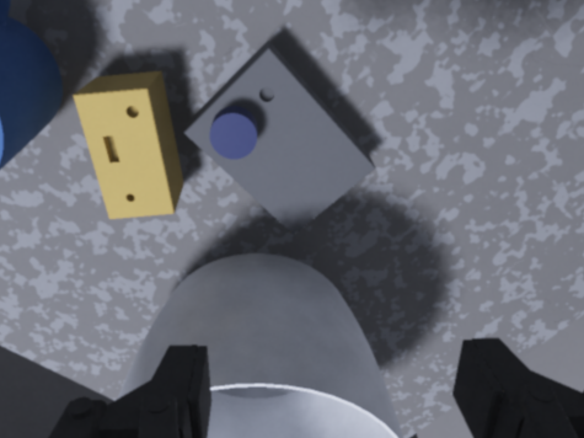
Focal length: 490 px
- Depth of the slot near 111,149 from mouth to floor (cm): 0.6 centimeters
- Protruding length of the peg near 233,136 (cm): 1.4 centimeters
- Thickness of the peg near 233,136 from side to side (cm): 2.5 centimeters
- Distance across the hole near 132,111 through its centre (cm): 0.6 centimeters
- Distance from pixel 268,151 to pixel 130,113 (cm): 7.7 centimeters
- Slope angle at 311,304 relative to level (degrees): 84°
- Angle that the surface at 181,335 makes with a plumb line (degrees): 4°
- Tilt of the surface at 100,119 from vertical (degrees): 90°
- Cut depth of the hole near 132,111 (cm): 0.5 centimeters
